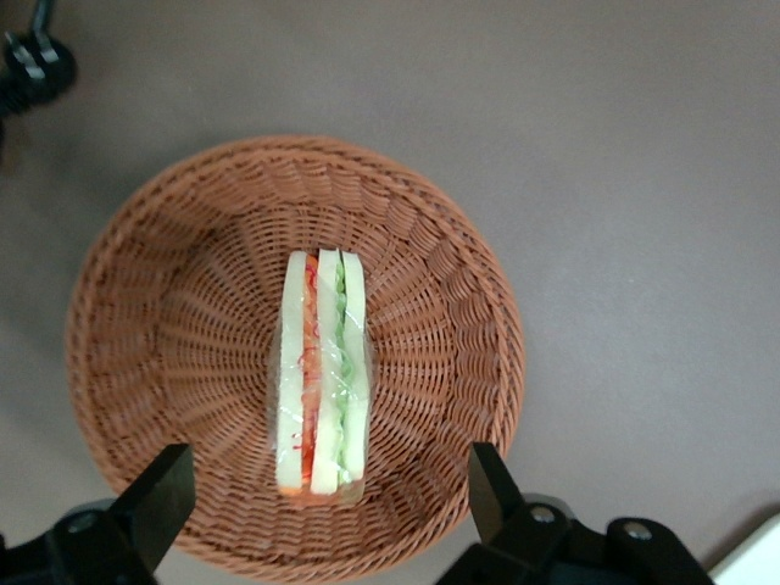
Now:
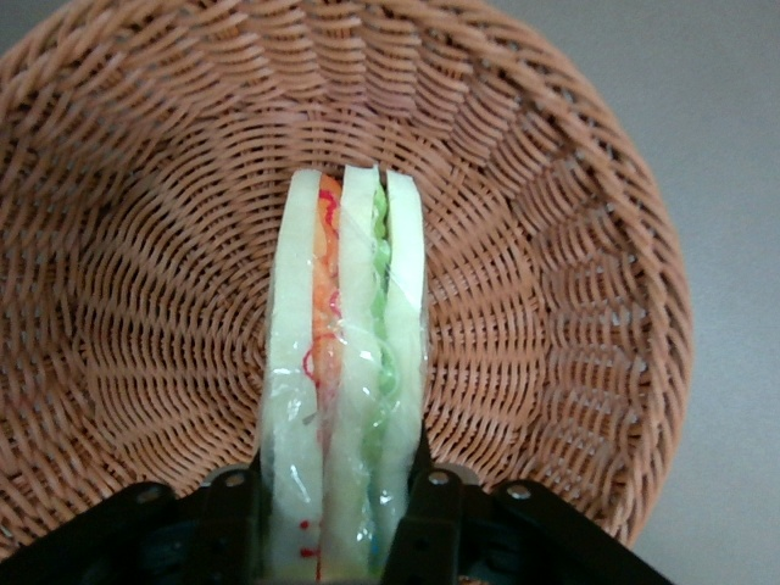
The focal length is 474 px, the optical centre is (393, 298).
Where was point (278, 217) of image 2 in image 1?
[282, 276]
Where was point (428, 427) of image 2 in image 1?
[380, 403]
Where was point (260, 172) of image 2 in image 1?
[271, 248]
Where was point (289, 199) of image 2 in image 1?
[288, 270]
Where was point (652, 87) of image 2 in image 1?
[515, 184]
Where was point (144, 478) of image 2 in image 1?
[199, 443]
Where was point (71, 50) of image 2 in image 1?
[169, 192]
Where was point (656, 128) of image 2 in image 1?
[520, 209]
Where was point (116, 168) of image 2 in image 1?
[183, 247]
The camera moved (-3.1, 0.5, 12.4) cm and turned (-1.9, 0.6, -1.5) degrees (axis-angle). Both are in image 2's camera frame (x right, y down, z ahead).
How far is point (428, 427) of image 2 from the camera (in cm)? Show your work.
In image 1: (380, 403)
Lens distortion: small
Without the rotation = (380, 403) rotated by (1.9, -0.6, 1.5) degrees = (373, 386)
Shift in x = 373 - 428 = -55 px
Pixels from centre = 373 - 393 = -20 px
Depth = (focal length * move right - pixels from centre * move ahead) / shift = (474 * (-3.1) - (-20) * 12.4) / (-55) = (-1469.4 - (-248)) / (-55) = -1221.4 / (-55) = 22.2 cm
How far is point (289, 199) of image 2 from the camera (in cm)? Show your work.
In image 1: (288, 270)
Lens distortion: small
Without the rotation = (288, 270) rotated by (1.9, -0.6, 1.5) degrees = (283, 251)
Shift in y = 251 - 199 = 52 px
Pixels from centre = 251 - 298 = -47 px
Depth = (focal length * move down - pixels from centre * move ahead) / shift = (474 * 0.5 - (-47) * 12.4) / 52 = (237 - (-582.8)) / 52 = 819.8 / 52 = 15.8 cm
